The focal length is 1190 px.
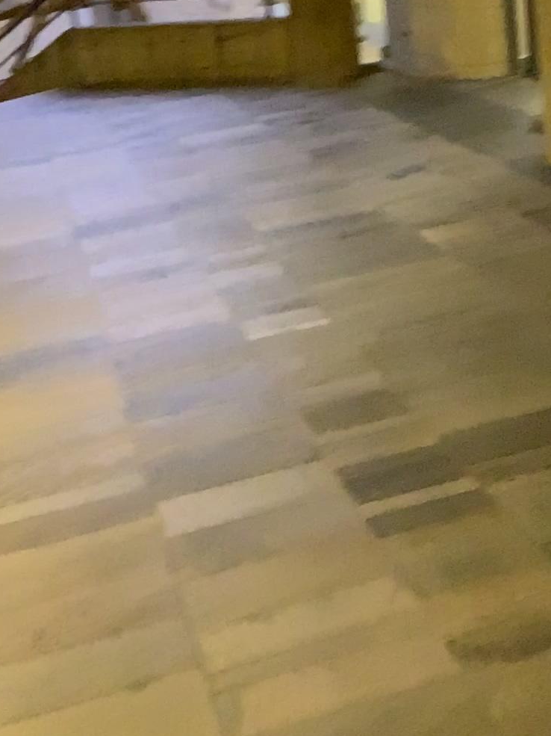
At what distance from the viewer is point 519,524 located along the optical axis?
108 inches

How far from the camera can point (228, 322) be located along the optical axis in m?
4.25

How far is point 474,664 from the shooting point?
2.29 m

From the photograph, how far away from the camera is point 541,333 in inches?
147

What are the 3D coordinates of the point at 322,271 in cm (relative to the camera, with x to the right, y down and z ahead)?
(18, -37, 458)

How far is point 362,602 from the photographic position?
2.54 m

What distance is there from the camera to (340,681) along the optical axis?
7.57 feet

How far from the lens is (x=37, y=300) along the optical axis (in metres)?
4.74

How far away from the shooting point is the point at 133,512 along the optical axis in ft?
10.0

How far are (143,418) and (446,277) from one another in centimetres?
133

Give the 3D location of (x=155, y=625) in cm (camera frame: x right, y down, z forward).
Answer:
(-25, 53, 258)

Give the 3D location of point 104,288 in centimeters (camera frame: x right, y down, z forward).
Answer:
(-67, -31, 476)

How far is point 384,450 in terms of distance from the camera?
10.4ft
